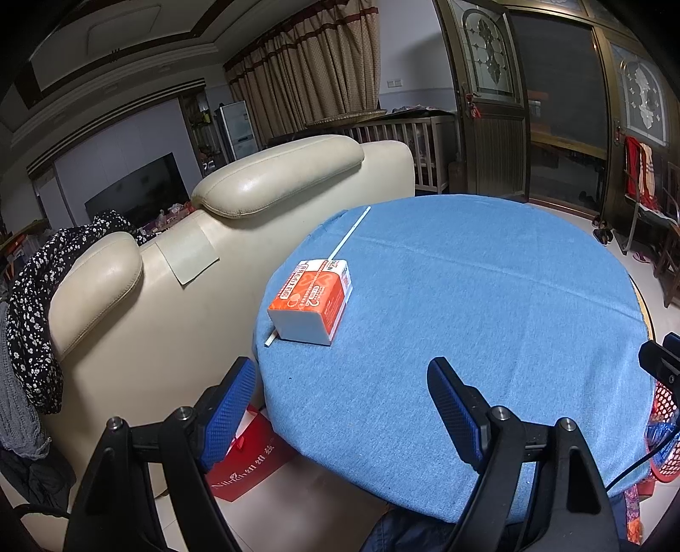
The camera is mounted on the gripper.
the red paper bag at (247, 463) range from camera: 2 ft
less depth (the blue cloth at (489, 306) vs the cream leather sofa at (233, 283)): The blue cloth
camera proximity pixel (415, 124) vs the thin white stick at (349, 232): The thin white stick at (349, 232)
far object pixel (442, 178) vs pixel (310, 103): Pixel (310, 103)
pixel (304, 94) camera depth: 9 ft
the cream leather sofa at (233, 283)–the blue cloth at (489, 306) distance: 2 ft
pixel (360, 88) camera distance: 8 ft
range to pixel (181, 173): 11 ft
